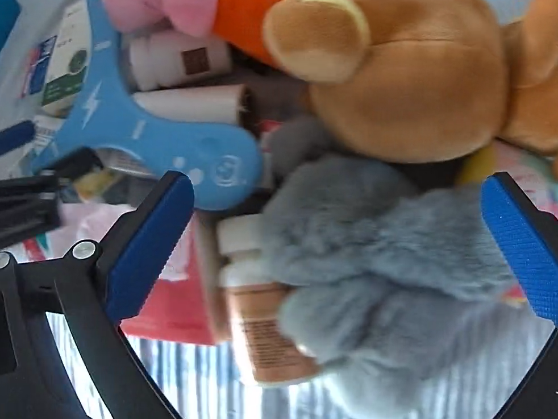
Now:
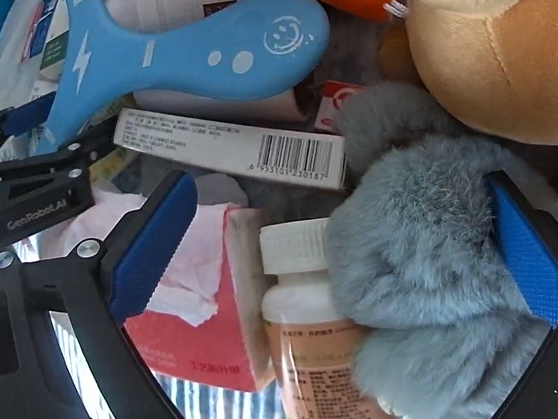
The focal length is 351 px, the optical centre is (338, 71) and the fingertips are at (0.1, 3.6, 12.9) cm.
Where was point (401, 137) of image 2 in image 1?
[314, 154]
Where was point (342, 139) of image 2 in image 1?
[271, 155]
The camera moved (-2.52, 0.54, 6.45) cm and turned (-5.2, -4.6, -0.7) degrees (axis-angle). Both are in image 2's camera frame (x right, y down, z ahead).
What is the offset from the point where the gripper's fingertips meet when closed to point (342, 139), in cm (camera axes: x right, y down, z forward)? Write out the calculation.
In image 1: (271, 155)
Lens distortion: too large to triangulate
Estimated depth ≈ 13.6 cm
Right of the camera = (x - centre x) · depth / focal length = (342 - 338) · 13.6 / 351 = 0.2 cm
Down from the camera = (y - centre y) · depth / focal length = (139 - 71) · 13.6 / 351 = 2.6 cm
From the fingertips = (right, down, depth) - fingertips = (0.2, 2.6, 13.6) - (0.1, 3.6, 12.9) = (0.1, -1.0, 0.7) cm
Between the fingers? maybe
